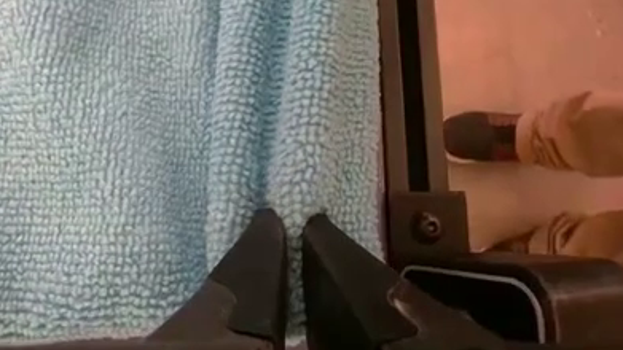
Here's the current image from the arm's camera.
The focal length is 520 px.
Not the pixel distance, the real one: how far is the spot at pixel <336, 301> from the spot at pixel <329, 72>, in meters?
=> 0.053
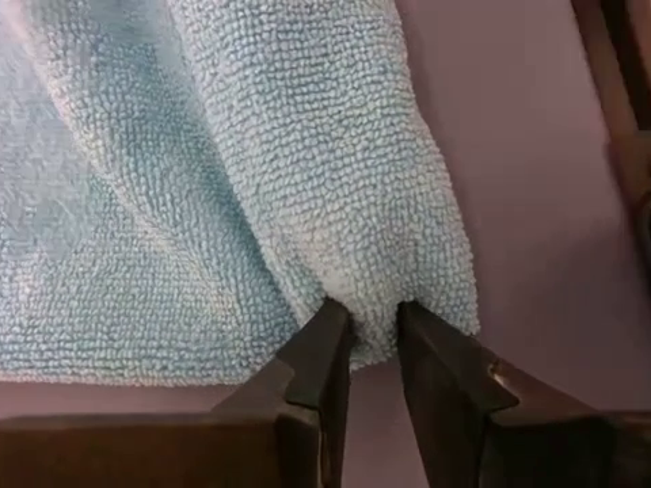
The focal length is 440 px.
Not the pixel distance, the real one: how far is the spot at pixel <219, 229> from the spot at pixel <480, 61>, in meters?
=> 0.078
